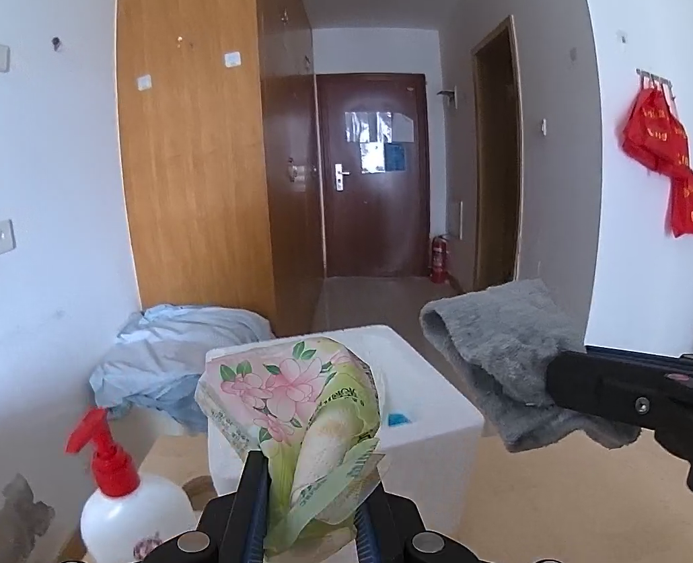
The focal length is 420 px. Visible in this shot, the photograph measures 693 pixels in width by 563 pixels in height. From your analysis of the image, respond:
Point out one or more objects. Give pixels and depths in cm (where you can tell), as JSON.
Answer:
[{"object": "pump lotion bottle", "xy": [131, 508], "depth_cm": 19.0}, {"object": "wooden table", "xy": [575, 561]}, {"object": "white foam box", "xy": [430, 427], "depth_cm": 23.4}, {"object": "floral tissue pack", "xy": [299, 420], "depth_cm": 11.4}]

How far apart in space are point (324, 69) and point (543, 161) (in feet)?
8.25

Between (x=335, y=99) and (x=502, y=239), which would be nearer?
(x=502, y=239)

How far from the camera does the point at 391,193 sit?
3.86 metres

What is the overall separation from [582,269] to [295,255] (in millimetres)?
1366

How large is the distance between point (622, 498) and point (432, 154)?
12.322 ft

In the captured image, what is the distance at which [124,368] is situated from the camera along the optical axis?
3.802ft

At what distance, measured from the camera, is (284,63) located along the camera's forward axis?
1921 millimetres

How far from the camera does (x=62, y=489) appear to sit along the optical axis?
3.001ft

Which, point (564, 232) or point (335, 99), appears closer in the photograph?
point (564, 232)

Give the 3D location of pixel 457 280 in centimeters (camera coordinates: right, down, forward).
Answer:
(96.4, -3.1, 353.8)

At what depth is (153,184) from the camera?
57.07 inches

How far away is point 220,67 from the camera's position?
4.391 feet

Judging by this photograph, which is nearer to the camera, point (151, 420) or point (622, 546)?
point (622, 546)

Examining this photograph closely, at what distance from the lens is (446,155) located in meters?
3.73

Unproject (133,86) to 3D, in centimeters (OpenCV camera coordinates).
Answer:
(-79.0, -80.4, 134.0)

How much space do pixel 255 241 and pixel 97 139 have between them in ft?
2.37

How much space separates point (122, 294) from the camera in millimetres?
1416
